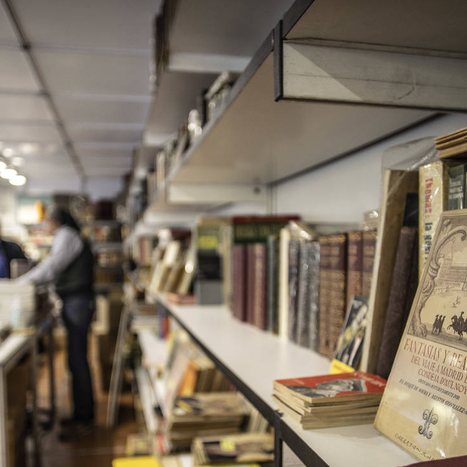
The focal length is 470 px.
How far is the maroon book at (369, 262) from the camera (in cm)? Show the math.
Endpoints: (369, 230), (368, 296)
Physical size ≈ 11.3 cm
Size in pixels = √((369 - 368)² + (296 - 230)²) = 66 px
Depth = focal length · physical size / size in pixels = 470 · 11.3 / 66 = 80.5 cm
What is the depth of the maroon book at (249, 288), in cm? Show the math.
Endpoints: (250, 243), (249, 323)
Physical size ≈ 24.2 cm
Size in pixels = √((250 - 249)² + (323 - 243)²) = 80 px
Depth = focal length · physical size / size in pixels = 470 · 24.2 / 80 = 142.2 cm
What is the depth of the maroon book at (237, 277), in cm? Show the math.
Endpoints: (239, 243), (238, 319)
Physical size ≈ 23.9 cm
Size in pixels = √((239 - 238)² + (319 - 243)²) = 76 px
Depth = focal length · physical size / size in pixels = 470 · 23.9 / 76 = 147.8 cm
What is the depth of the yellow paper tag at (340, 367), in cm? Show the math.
Endpoints: (329, 369), (355, 369)
Physical size ≈ 4.3 cm
Size in pixels = 355 - 329 = 26 px
Depth = focal length · physical size / size in pixels = 470 · 4.3 / 26 = 77.7 cm
